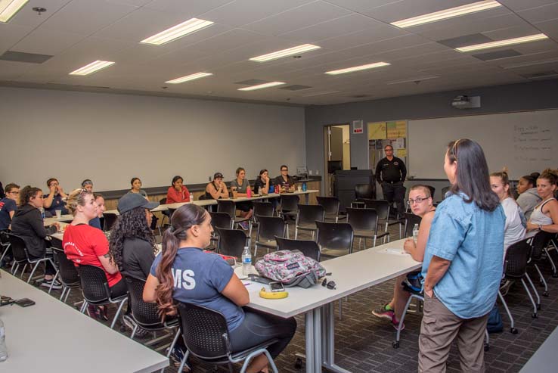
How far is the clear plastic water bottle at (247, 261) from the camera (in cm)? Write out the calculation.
Edges: (246, 245), (247, 276)
Physical size: about 22.4 cm
Size in the image = sqrt((247 - 246)^2 + (276 - 245)^2) = 31 px
Focal length: about 440 px
Depth = focal length * physical size / size in the image = 440 * 22.4 / 31 = 317.9 cm
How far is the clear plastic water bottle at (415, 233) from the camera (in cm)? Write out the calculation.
Edges: (416, 223), (415, 242)
Physical size: about 18.4 cm
Size in the image = sqrt((416 - 415)^2 + (242 - 223)^2) = 19 px
Depth = focal length * physical size / size in the image = 440 * 18.4 / 19 = 426.1 cm
